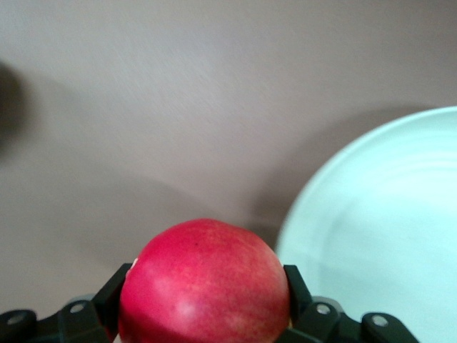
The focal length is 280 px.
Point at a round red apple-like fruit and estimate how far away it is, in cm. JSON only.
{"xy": [207, 282], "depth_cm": 10.8}
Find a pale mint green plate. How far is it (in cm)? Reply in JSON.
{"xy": [368, 235], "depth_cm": 18.9}
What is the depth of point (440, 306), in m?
0.191
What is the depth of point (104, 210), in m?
0.211
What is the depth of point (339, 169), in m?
0.182
